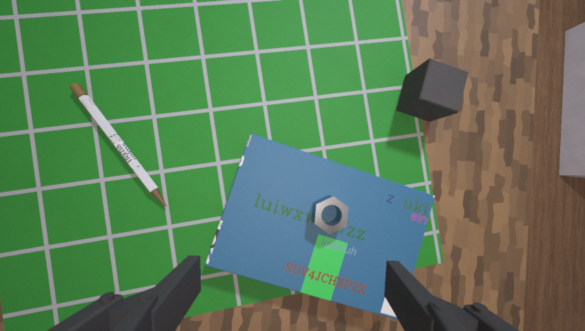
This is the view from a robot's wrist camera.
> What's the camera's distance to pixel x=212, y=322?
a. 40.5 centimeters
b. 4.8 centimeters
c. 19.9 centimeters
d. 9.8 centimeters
c.
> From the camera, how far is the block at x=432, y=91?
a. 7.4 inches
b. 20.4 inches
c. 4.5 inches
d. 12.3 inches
a.
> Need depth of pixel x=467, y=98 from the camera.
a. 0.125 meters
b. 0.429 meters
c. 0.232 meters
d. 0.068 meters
c.
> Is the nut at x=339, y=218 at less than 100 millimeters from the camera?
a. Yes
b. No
b.
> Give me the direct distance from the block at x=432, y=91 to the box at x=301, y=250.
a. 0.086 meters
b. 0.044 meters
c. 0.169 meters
c.
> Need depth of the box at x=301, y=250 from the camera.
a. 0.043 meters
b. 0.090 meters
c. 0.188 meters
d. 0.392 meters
c.
